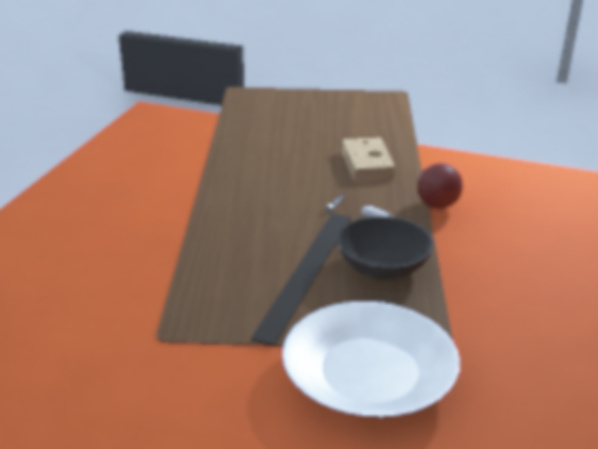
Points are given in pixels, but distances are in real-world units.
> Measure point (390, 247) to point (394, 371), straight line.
21.0 centimeters
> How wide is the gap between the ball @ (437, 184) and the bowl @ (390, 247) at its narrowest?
7.8 centimeters
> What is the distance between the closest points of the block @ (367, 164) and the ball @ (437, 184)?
5.5 centimeters
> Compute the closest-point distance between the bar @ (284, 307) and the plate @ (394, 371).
2.5 centimeters
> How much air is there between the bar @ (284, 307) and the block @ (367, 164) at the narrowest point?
9.1 centimeters
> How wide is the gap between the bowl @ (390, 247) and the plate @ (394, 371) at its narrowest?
4.8 centimeters
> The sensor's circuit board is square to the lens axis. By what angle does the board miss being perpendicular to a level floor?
31°
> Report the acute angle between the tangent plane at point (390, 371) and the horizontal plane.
0°
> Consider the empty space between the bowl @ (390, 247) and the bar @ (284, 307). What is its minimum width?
2.3 centimeters
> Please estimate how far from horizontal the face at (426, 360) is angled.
27°
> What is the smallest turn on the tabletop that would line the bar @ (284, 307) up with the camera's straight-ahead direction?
19°
